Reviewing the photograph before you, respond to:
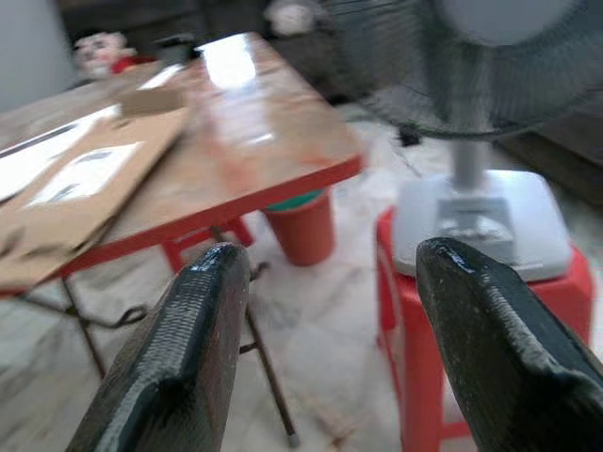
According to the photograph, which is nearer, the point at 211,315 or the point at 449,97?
the point at 211,315

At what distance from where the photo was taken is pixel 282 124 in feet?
1.551

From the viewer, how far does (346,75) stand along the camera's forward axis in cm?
44.9

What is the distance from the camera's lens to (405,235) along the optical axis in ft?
2.218

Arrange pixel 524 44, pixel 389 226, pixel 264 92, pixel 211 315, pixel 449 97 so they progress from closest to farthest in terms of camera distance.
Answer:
pixel 211 315
pixel 524 44
pixel 449 97
pixel 264 92
pixel 389 226

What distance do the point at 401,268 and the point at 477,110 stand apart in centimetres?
29.3

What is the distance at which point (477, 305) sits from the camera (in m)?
0.069

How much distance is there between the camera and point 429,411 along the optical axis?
70.5cm

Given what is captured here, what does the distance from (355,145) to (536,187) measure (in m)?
0.450

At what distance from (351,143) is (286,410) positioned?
2.394ft

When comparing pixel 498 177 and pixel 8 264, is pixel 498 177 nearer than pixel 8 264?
No

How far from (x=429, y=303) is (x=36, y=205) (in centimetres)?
45.8

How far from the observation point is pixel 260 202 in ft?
1.173

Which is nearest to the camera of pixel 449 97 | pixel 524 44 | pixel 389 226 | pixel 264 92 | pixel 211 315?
pixel 211 315

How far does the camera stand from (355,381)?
3.146 feet

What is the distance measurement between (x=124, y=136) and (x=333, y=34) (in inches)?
11.34

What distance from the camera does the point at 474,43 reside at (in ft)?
1.178

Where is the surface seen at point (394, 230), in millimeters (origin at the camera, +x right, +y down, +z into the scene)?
(160, 9, 700)

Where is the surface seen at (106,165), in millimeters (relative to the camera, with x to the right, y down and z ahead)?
(-228, -68, 437)

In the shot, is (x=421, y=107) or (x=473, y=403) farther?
(x=421, y=107)

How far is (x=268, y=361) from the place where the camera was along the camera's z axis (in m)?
0.930

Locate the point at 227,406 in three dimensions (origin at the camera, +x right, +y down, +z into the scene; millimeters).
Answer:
(-16, 36, 76)

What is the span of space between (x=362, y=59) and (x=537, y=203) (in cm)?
41.0
